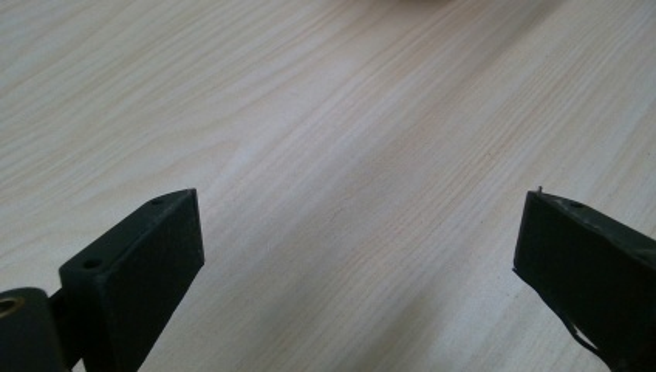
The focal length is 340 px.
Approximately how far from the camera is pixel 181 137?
0.528ft

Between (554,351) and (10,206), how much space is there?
0.228m

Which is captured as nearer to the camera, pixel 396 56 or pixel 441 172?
pixel 441 172

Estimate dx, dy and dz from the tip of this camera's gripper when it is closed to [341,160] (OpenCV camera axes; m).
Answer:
(-0.004, -0.019, 0.044)

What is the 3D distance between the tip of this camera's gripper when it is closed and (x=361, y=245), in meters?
0.032

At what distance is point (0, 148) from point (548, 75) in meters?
0.279

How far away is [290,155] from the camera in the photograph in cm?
15.8

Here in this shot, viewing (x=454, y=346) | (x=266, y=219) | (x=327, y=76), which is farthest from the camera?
(x=327, y=76)

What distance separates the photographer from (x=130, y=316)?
6.4 cm

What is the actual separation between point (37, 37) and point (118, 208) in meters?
0.126

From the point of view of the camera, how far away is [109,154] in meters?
0.156

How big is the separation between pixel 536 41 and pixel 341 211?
0.158 m

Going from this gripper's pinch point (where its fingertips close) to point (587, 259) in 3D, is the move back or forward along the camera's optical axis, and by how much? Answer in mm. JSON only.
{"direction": "back", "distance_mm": 41}

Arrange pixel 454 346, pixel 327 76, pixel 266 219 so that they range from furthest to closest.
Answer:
1. pixel 327 76
2. pixel 266 219
3. pixel 454 346

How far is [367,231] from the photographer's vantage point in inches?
5.61

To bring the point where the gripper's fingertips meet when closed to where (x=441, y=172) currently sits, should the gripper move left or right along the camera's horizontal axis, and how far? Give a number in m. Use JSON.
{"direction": "right", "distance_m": 0.043}

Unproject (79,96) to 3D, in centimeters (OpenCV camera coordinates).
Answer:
(-12.7, -4.6, 17.0)

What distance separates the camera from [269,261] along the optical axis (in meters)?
0.136

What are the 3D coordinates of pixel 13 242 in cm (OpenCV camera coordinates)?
(-12.9, 2.3, 13.7)

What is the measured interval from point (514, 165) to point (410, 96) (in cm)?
6.0

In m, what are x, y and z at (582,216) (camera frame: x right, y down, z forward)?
(0.058, 0.007, 0.076)

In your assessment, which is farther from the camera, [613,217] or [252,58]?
[252,58]

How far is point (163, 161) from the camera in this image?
0.508ft

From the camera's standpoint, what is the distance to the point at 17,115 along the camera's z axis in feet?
0.540

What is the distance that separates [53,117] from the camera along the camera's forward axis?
0.540ft

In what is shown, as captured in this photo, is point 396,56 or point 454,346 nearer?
point 454,346

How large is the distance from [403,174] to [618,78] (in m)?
0.139
